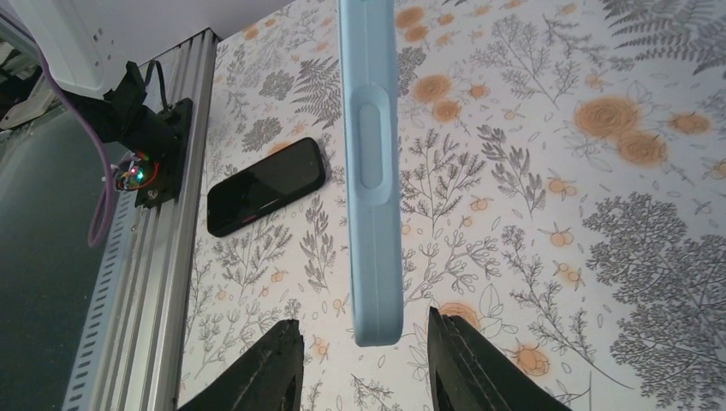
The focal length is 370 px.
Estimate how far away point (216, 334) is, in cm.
36.0
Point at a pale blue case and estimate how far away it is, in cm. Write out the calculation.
Pixel: (369, 64)
Endpoints: (346, 173), (397, 171)
Apparent size = sqrt((397 - 346)^2 + (173 - 171)^2) = 51 px
True size ≈ 1.2 cm
Depth = focal length * true size / apparent size = 370 * 1.2 / 51 = 8.7 cm
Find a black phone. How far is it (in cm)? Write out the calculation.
Pixel: (281, 179)
Endpoints: (207, 216), (321, 158)
Apparent size = sqrt((321 - 207)^2 + (216 - 158)^2) = 128 px
True size ≈ 15.3 cm
Depth = focal length * true size / apparent size = 370 * 15.3 / 128 = 44.2 cm
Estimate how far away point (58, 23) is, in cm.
34.5
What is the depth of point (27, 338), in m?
0.463
